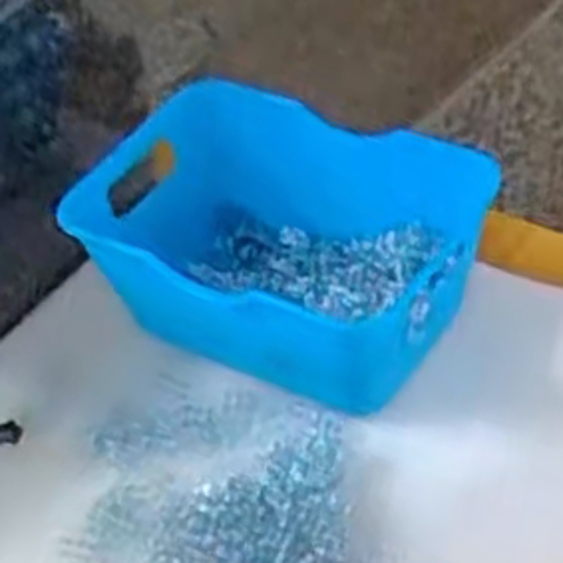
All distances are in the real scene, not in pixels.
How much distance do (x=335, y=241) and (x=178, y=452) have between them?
11.5 cm

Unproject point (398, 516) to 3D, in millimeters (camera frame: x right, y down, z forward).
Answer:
(42, 84, 456)

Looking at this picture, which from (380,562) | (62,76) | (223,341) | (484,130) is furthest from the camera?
(484,130)

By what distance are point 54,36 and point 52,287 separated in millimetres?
109

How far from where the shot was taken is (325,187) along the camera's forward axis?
21.32 inches

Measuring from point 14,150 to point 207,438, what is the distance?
14.7cm

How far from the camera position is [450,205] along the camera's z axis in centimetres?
50.7

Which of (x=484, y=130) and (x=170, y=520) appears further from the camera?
(x=484, y=130)

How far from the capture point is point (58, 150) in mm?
569

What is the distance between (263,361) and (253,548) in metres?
0.081

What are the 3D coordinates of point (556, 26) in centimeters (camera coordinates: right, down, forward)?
(30.4, -28.1, 144.1)

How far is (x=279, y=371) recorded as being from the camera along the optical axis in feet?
1.633

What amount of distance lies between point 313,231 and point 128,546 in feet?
0.524

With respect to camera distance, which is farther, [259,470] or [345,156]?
[345,156]

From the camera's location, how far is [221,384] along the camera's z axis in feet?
1.683

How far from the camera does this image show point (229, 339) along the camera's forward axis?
0.495 meters

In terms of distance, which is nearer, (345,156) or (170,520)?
(170,520)

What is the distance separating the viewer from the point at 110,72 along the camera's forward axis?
577 mm

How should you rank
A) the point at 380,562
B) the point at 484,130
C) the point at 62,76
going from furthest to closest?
the point at 484,130
the point at 62,76
the point at 380,562

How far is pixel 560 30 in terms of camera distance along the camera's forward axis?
1443mm

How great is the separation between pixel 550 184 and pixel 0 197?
872mm

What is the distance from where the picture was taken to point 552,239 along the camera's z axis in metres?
0.557

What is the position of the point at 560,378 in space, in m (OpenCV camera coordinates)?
(0.108, 0.038, 0.496)
